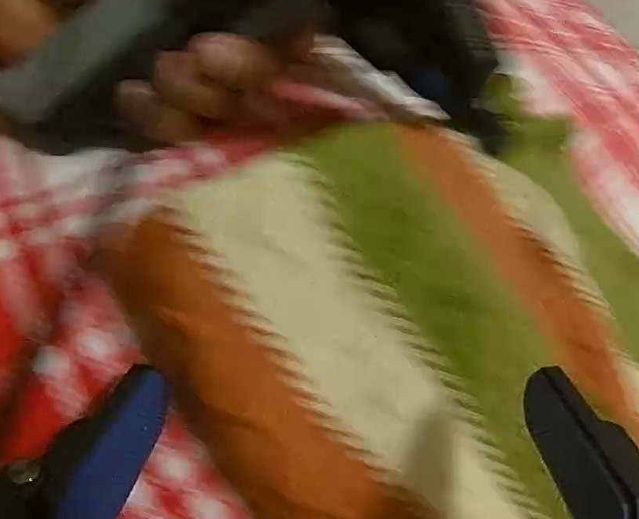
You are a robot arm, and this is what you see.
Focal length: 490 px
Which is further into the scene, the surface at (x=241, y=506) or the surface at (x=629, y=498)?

the surface at (x=241, y=506)

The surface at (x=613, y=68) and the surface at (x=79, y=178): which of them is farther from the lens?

the surface at (x=613, y=68)

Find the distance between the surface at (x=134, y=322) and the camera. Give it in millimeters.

144 millimetres

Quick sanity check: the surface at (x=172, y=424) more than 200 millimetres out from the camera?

no

